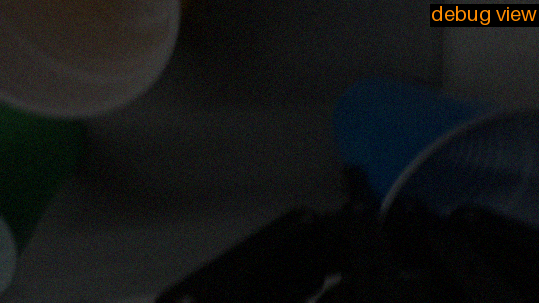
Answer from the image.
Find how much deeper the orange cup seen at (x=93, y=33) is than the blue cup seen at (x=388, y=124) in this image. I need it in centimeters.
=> 5.2 cm
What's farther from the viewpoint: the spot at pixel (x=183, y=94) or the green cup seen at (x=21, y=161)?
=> The spot at pixel (x=183, y=94)
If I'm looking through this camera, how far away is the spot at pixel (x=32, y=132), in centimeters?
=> 23.0 cm
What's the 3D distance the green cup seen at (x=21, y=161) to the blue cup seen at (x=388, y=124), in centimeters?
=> 18.9 cm
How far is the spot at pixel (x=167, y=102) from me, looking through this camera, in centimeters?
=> 27.7 cm
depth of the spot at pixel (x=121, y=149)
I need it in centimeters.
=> 29.5 cm
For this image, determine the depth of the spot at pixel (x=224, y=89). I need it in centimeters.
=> 27.2 cm
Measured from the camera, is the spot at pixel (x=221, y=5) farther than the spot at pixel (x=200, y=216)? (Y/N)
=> N
